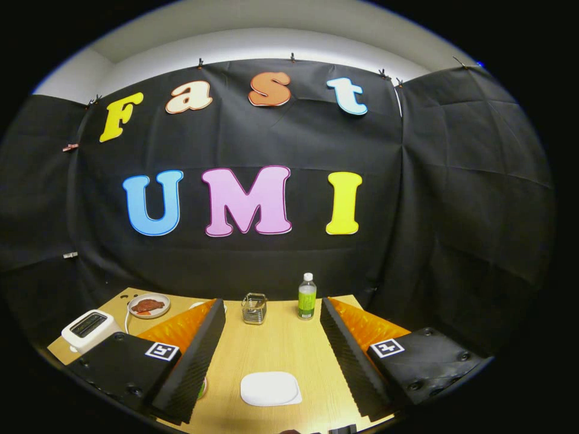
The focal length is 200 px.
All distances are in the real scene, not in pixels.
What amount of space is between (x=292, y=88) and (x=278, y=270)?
95.6cm

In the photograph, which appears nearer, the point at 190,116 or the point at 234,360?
the point at 234,360

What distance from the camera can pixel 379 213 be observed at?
0.859 meters

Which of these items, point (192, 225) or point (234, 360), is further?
point (192, 225)

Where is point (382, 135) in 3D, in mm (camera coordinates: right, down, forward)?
(464, -465, 826)

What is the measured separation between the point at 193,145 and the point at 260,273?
68.6 cm

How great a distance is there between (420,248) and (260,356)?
0.862 m

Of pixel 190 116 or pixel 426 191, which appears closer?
pixel 190 116

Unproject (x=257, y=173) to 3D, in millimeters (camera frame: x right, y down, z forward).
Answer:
(-123, -196, 758)

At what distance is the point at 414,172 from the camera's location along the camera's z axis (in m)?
0.834

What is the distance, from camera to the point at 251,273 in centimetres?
79.4

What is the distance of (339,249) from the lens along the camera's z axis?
840 mm

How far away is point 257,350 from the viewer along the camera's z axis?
0.444 m

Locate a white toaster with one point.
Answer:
[88,328]

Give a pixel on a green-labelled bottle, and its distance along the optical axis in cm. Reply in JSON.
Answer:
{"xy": [307, 296], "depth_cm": 57.6}

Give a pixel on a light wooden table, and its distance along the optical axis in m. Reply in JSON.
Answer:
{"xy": [280, 343], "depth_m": 0.479}

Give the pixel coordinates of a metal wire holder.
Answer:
(254, 308)

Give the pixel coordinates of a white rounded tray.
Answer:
[270, 388]

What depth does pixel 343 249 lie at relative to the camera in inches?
33.22

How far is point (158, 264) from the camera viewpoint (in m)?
0.744

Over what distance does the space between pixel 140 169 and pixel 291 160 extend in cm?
68.1

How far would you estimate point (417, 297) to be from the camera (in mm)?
757
